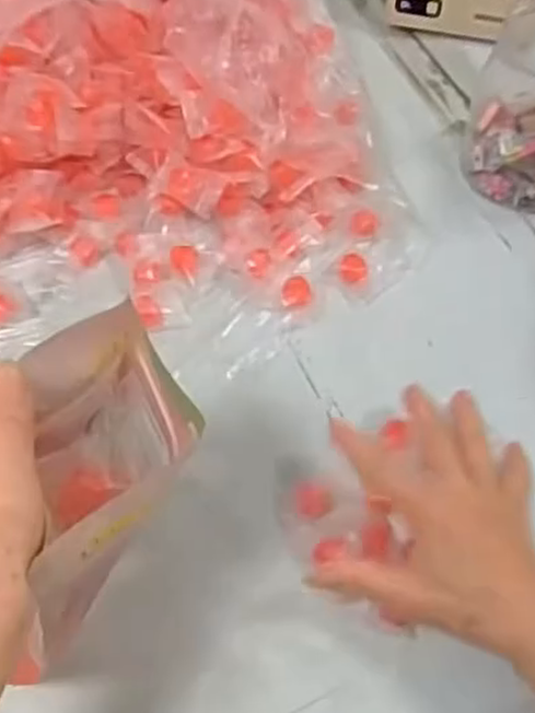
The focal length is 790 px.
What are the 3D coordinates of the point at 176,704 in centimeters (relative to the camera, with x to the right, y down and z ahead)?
(-4.9, 19.0, 42.2)

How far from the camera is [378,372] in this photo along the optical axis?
0.543 m

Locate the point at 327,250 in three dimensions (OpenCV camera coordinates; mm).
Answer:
(45, -78, 596)

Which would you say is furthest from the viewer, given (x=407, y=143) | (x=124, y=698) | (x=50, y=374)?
(x=407, y=143)

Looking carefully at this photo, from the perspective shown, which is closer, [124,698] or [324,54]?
[124,698]

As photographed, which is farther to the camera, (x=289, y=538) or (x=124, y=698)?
(x=289, y=538)

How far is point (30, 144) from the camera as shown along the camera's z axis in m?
0.565

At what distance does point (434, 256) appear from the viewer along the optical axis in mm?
588

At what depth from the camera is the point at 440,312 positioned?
0.565m

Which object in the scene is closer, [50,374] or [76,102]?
[50,374]

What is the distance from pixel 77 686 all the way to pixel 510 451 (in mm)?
296

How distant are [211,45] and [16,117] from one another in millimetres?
144

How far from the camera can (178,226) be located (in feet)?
1.939

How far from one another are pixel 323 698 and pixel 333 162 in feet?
1.165

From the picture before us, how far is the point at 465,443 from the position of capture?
0.473 m

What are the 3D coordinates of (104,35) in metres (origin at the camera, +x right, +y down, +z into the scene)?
(-0.121, -0.237, 0.593)

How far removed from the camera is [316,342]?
0.551 meters

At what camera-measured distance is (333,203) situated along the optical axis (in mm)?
586

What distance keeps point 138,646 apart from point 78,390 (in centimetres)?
18.3

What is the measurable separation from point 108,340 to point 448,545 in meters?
0.214

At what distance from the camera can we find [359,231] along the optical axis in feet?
1.953

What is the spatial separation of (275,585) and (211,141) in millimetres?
312

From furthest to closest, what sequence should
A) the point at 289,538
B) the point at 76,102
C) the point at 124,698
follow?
the point at 76,102 > the point at 289,538 > the point at 124,698
